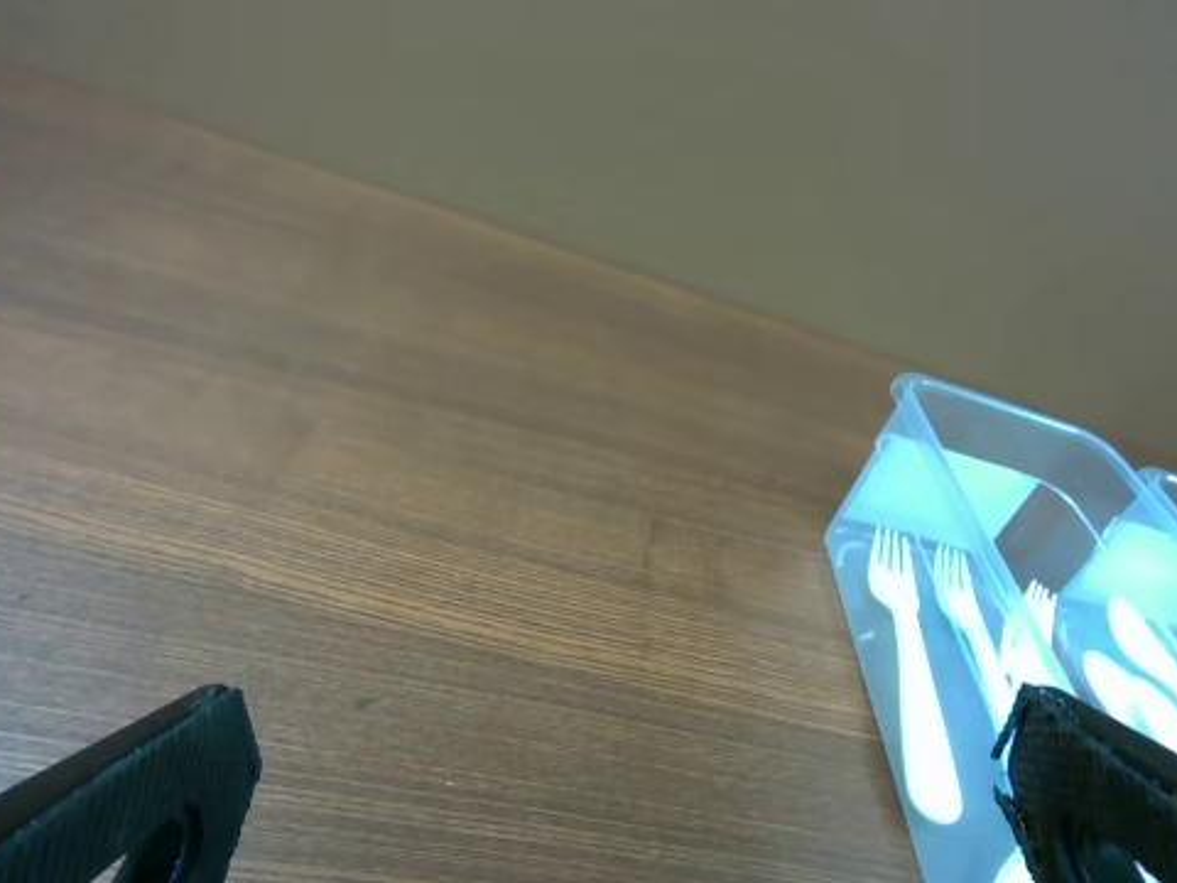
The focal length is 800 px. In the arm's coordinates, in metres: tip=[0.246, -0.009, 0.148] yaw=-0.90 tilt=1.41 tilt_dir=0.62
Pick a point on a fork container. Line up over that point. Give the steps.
Fork container: at (893, 479)
Going straight down, the gripper lands: below the image
Gap right in the image ≈ 0.170 m
Gap up in the image ≈ 0.246 m
Image right, in the arm's axes = (cos(yaw), sin(yaw)) = (cos(-0.90), sin(-0.90)) = (0.622, -0.783)
Image up, in the arm's axes = (-sin(yaw), cos(yaw)) = (0.783, 0.622)
Move = gap right × image right + gap up × image up = 0.170 × (0.622, -0.783) + 0.246 × (0.783, 0.622) = (0.298, 0.020) m
New position = tip + move = (0.246, -0.009) + (0.298, 0.020) = (0.544, 0.011) m
Length of the move = √(0.298² + 0.020²) = 0.299 m
Already lined up (within 0.02 m)? 0.299 ≥ 0.02, so no
